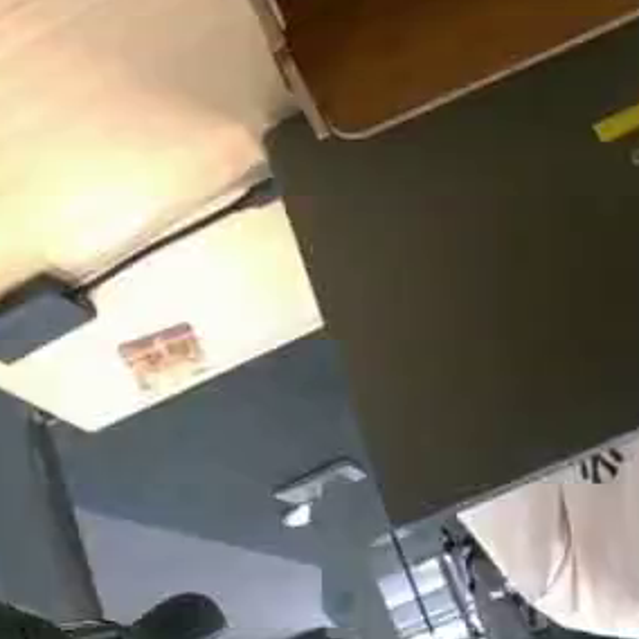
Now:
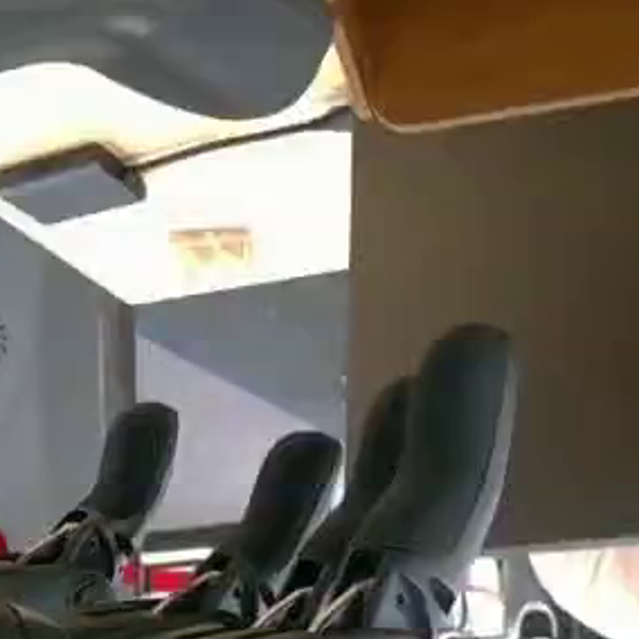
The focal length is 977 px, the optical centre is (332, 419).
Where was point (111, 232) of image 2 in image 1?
[67, 358]
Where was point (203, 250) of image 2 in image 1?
[152, 358]
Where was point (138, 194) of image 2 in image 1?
[89, 312]
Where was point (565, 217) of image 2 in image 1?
[486, 206]
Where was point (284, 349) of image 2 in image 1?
[213, 482]
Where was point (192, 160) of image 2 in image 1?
[132, 269]
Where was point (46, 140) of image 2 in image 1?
out of view
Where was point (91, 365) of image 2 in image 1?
[40, 533]
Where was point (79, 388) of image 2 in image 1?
[35, 557]
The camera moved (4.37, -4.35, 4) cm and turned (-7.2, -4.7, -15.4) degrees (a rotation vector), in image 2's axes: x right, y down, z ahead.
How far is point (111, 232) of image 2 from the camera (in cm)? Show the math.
Match in image 1: (67, 358)
Lens distortion: small
Corrected for the turn = (67, 358) rotated by (7.2, 4.7, 15.4) degrees = (188, 179)
Parallax in x = 188 - 111 = 77 px
Pixels from centre = 188 - 332 = -144 px
Depth = (focal length * move right - pixels from centre * move ahead) / parallax = (977 * 4.37 - (-144) * 4) / 77 = (4269.49 - (-576)) / 77 = 4845.49 / 77 = 62.9 cm
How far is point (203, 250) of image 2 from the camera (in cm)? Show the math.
Match in image 1: (152, 358)
Lens distortion: small
Corrected for the turn = (152, 358) rotated by (7.2, 4.7, 15.4) degrees = (270, 200)
Parallax in x = 270 - 203 = 67 px
Pixels from centre = 270 - 332 = -62 px
Depth = (focal length * move right - pixels from centre * move ahead) / parallax = (977 * 4.37 - (-62) * 4) / 67 = (4269.49 - (-248)) / 67 = 4517.49 / 67 = 67.4 cm
